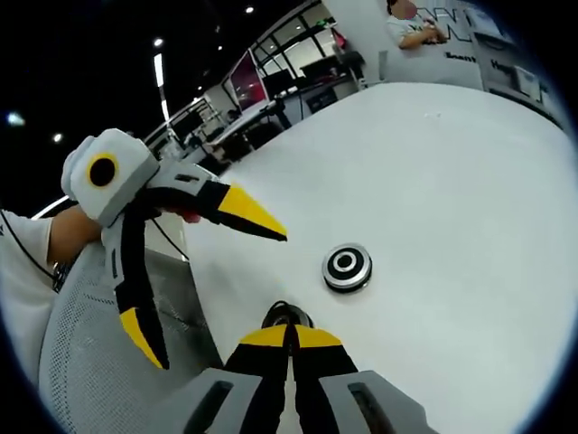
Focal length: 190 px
depth of point column 303, row 322: 0.13 m
proximity winner point column 252, row 174 vs point column 337, row 301: Point column 337, row 301
measured distance point column 303, row 322 to point column 342, row 177: 0.21 m
point column 252, row 174 to point column 437, row 175 straight line: 0.38 m
